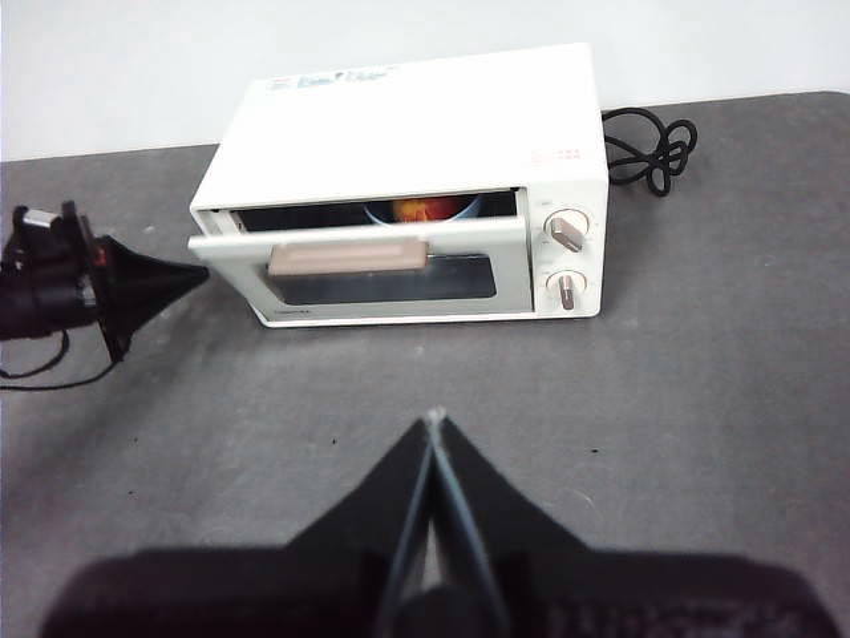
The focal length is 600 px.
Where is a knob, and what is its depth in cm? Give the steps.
Position in the image: (567, 225)
Edges: (550, 218), (583, 235)
Span in the image = sqrt((583 - 550)^2 + (235 - 218)^2) = 37 px
Actual span: about 3.3 cm
Distance = focal length * actual span / span in the image = 600 * 3.3 / 37 = 53.5 cm
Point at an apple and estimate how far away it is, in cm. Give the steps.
Position in the image: (423, 209)
Edges: (393, 211), (461, 206)
Span in the image = sqrt((461 - 393)^2 + (211 - 206)^2) = 68 px
Actual span: about 6.0 cm
Distance = focal length * actual span / span in the image = 600 * 6.0 / 68 = 52.9 cm
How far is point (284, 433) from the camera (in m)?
0.599
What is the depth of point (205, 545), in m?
0.539
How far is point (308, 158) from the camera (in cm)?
52.6
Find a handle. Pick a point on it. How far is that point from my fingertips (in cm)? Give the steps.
Where the fingertips would meet: pixel (435, 432), depth: about 13.4 cm
Handle: pixel (405, 253), depth: about 52.3 cm
Ahead = object depth - fingertip depth = 52.3 - 13.4 = 38.9 cm
Right of the fingertips: about -2.6 cm
Down from the fingertips: about -8.2 cm
Total distance = sqrt(ahead^2 + right^2 + down^2) = sqrt(38.9^2 + (-2.6)^2 + (-8.2)^2) = 39.8 cm
